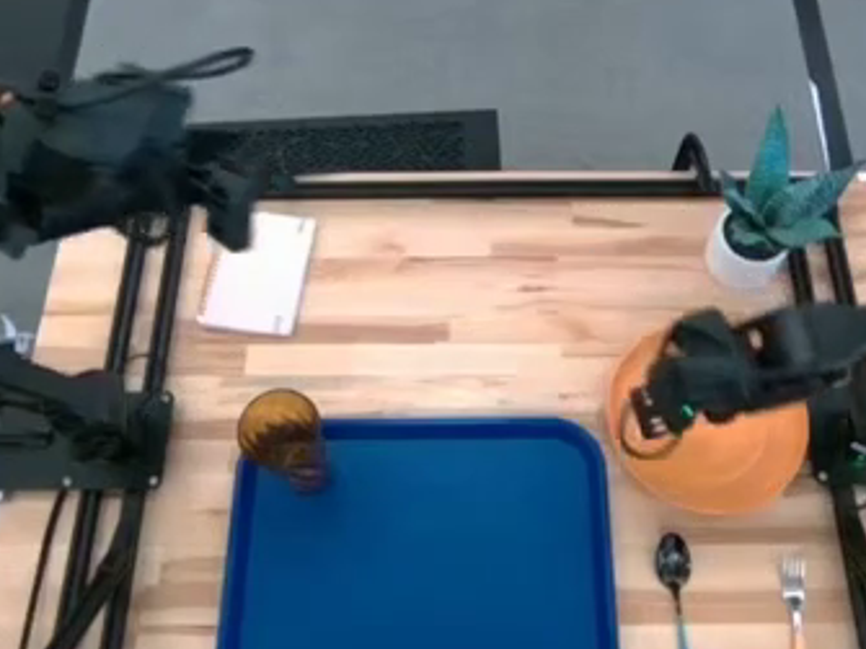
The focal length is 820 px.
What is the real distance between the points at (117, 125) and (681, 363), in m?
0.492
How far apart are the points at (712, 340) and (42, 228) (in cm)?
61.6
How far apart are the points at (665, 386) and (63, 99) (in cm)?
54.0
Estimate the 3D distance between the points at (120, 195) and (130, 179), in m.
0.014
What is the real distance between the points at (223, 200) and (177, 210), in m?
0.073
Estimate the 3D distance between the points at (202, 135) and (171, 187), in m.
0.090
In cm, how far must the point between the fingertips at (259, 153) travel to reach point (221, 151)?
3.5
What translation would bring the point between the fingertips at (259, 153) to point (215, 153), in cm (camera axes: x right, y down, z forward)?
-3.9, 0.0, 0.2
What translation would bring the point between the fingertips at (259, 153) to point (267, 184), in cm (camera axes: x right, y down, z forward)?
1.4, 3.1, -3.0
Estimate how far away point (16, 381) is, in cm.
81.0
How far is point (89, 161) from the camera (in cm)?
50.9
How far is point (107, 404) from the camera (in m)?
0.900
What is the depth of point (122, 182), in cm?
58.9
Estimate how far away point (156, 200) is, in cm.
61.4
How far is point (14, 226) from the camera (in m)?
0.554
